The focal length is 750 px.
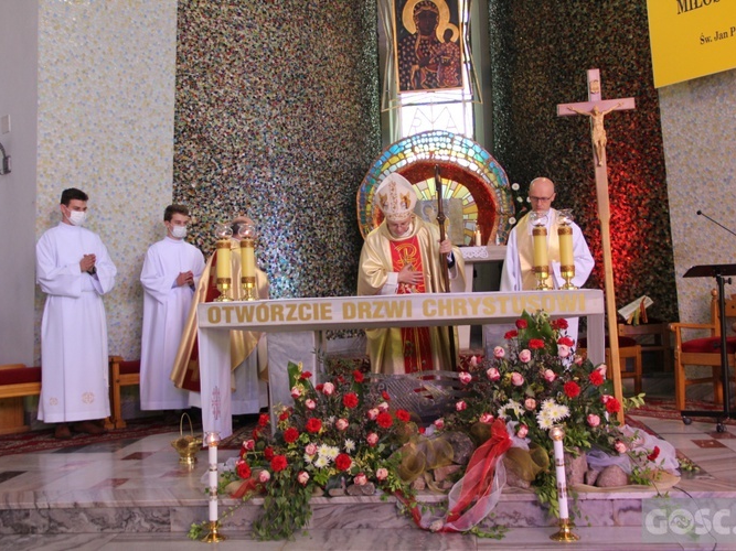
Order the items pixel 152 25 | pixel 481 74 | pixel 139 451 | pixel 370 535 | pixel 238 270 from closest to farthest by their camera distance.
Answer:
pixel 370 535, pixel 139 451, pixel 238 270, pixel 152 25, pixel 481 74

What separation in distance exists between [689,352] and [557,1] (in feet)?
15.9

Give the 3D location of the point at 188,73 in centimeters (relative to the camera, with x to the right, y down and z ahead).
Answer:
(-183, -206, 765)

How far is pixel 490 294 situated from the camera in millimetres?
4049

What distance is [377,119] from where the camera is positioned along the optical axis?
11413 mm

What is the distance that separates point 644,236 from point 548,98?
2377 millimetres

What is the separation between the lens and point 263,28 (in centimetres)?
845

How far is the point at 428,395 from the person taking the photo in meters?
4.91

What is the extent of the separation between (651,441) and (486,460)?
3.77 feet

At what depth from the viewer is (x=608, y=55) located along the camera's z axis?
8178 millimetres

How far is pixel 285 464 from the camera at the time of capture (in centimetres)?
348

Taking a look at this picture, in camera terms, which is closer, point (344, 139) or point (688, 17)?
point (688, 17)

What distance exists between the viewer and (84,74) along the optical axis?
6924 mm

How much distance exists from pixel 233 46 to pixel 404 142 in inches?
113

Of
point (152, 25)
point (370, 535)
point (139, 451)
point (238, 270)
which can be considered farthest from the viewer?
point (152, 25)

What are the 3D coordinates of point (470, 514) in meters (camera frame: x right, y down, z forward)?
(0.46, 1.08, 3.38)

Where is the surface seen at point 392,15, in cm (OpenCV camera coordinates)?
(35, -375, 1083)

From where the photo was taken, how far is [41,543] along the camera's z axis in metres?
3.62

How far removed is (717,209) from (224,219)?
4.89 m

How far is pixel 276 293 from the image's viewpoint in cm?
858

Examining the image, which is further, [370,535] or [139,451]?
[139,451]

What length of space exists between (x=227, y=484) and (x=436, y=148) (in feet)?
23.0

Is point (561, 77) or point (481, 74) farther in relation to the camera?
point (481, 74)
